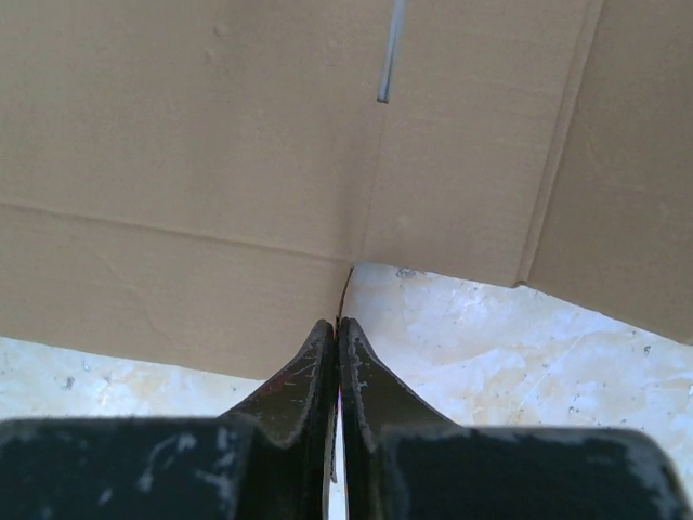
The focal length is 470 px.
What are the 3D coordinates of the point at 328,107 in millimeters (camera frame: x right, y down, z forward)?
(-7, -56, 172)

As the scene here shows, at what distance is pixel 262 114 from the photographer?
0.174 meters

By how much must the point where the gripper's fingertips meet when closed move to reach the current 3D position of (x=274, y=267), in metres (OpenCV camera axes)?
(-0.027, -0.019, 0.042)

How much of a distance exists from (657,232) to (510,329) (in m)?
0.067

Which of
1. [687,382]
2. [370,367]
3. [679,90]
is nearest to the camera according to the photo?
[370,367]

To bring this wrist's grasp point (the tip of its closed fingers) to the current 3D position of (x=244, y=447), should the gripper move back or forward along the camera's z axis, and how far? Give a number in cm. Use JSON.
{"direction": "back", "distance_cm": 11.5}

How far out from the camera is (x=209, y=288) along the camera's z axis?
7.73 inches

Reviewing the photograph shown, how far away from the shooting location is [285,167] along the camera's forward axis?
17.9 cm

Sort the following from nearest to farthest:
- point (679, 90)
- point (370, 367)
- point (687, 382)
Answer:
point (370, 367) → point (679, 90) → point (687, 382)

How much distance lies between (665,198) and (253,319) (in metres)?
0.166

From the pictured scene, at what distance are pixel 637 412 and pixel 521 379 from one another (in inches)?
2.21

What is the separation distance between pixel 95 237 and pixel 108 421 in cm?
18.2

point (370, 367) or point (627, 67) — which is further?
point (627, 67)

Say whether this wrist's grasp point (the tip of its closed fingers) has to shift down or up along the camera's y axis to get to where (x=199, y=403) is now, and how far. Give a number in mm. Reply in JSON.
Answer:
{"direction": "down", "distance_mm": 47}

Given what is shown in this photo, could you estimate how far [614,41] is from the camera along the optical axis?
15.8cm

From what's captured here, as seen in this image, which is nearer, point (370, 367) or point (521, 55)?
point (370, 367)

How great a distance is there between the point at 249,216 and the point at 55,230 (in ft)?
0.270

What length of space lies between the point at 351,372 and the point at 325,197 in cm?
9.6

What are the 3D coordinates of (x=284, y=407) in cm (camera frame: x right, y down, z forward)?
(-1.1, 2.5, 7.9)

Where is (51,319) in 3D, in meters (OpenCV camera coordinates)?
(-0.131, 0.026, 0.207)

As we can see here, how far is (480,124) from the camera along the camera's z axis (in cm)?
16.9

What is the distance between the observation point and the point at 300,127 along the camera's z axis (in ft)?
0.572

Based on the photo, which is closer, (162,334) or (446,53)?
(446,53)

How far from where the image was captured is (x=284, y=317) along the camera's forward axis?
0.652 feet

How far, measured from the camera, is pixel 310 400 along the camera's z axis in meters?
0.084

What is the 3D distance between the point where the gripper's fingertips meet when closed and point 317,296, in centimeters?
4.7

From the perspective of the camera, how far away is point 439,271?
18.7 centimetres
